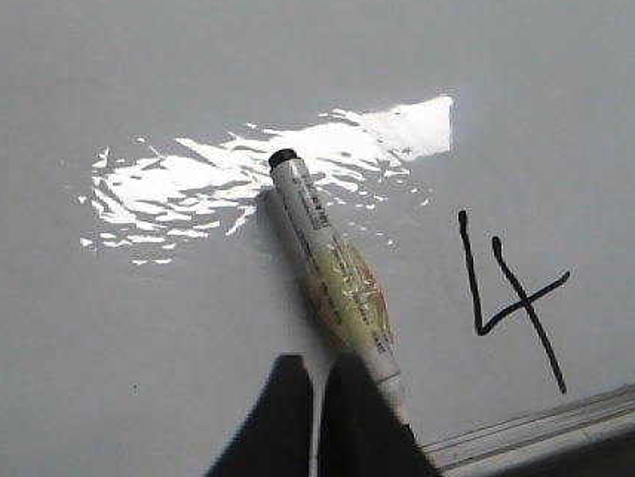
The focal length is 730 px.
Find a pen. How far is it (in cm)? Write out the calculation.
Location: (344, 291)
Edges: (276, 152), (406, 413)
Apparent span = sqrt((406 - 276)**2 + (413 - 152)**2) = 292 px
Real span ~ 11.8 cm
Depth = focal length * real span / apparent span = 730 * 11.8 / 292 = 29.5 cm
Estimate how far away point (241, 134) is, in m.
0.333
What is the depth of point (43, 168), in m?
0.307
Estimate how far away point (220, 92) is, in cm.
33.9
